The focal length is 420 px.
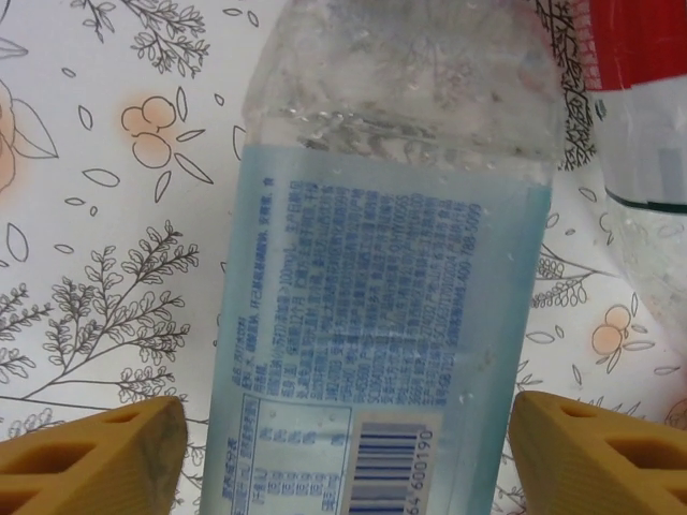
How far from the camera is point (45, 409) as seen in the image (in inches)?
4.57

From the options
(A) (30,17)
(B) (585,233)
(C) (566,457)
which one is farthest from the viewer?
(B) (585,233)

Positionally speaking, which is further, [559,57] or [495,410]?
[559,57]

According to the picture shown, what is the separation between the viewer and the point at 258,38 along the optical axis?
4.21 inches

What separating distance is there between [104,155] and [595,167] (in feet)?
0.443

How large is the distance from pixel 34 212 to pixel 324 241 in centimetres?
8.4

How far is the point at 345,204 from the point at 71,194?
7.9 centimetres

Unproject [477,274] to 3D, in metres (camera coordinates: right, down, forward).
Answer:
(0.025, 0.003, 0.078)

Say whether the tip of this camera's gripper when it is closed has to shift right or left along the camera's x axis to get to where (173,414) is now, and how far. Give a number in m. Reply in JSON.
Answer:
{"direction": "left", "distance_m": 0.036}

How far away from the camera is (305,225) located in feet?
0.237

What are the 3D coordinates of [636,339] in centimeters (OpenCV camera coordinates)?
(9.3, 2.6, 13.1)

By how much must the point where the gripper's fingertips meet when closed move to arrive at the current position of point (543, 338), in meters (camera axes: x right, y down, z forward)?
(0.060, -0.010, 0.035)

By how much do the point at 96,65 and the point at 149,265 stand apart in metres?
0.052

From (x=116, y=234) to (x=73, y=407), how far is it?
51mm

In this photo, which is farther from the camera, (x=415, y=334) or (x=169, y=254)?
(x=169, y=254)

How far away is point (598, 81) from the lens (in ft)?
0.303

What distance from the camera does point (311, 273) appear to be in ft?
0.239

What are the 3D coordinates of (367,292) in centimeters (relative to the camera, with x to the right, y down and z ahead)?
(0.5, 0.6, 7.5)

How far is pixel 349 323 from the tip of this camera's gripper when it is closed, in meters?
0.030

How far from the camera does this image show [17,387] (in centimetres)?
11.4

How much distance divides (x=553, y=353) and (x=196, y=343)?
10.6 centimetres

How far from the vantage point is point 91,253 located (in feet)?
0.364

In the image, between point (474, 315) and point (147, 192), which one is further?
point (147, 192)

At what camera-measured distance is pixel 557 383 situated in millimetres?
131

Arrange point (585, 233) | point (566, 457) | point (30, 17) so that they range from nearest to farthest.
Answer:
point (566, 457), point (30, 17), point (585, 233)

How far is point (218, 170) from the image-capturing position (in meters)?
0.111

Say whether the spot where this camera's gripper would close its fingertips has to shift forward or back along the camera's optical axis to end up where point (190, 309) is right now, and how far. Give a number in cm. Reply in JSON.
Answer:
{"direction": "forward", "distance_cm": 2.2}
